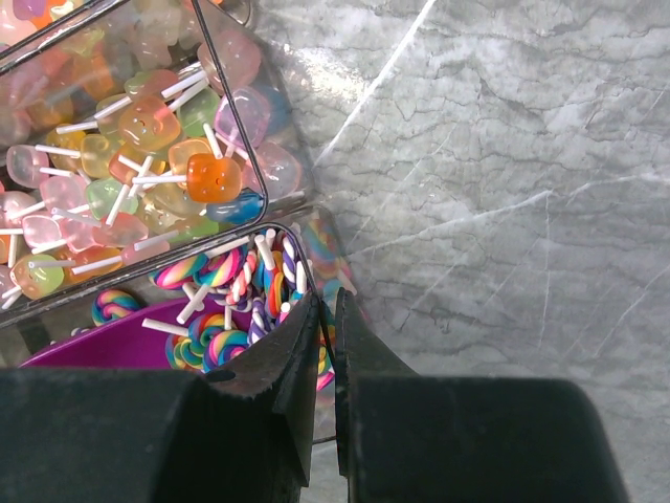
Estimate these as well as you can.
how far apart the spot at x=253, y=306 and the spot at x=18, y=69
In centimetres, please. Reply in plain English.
The distance is about 13.1 cm.
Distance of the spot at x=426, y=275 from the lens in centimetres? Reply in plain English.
The spot at x=426, y=275 sits about 18.4 cm away.
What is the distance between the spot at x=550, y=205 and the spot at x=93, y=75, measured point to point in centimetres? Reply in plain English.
It's about 19.4 cm.
